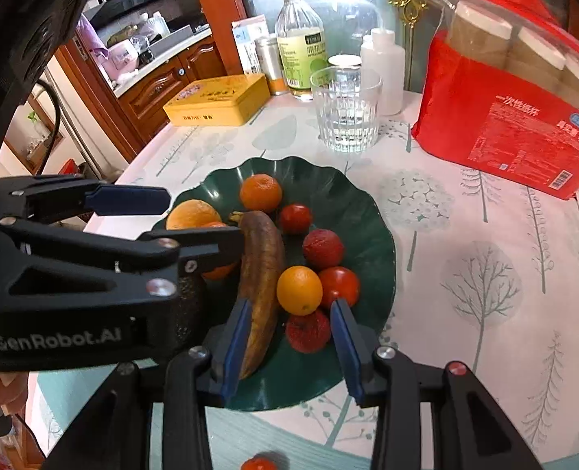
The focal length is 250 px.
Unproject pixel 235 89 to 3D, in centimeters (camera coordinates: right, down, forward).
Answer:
(-8.7, -23.6, 34.5)

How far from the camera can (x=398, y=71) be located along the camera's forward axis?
25.6cm

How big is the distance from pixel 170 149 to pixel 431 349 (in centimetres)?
45.1

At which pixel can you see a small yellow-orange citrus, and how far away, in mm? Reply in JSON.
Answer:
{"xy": [299, 290], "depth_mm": 157}

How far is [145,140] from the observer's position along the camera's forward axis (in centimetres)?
101.4

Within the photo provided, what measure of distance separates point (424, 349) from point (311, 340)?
0.311ft

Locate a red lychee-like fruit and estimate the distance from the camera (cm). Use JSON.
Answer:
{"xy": [308, 331], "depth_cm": 16.1}

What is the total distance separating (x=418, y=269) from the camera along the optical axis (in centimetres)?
19.7

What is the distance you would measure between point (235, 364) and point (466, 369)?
8.3 centimetres

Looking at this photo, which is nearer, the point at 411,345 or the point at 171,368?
the point at 171,368

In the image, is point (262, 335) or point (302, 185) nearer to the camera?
point (262, 335)

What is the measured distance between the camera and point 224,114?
0.349 meters

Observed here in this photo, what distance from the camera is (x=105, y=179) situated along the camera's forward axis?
1093 millimetres

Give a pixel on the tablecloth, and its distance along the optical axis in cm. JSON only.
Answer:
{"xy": [493, 286], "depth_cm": 17.0}

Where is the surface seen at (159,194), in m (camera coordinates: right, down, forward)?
(-0.085, -0.027, 0.145)

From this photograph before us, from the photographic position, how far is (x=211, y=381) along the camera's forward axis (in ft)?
0.215

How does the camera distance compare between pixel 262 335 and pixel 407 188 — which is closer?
pixel 262 335

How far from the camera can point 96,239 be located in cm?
6.1

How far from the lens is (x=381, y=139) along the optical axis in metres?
0.291

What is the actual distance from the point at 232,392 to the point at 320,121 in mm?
286

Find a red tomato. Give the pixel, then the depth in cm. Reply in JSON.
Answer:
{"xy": [341, 286], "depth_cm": 17.2}
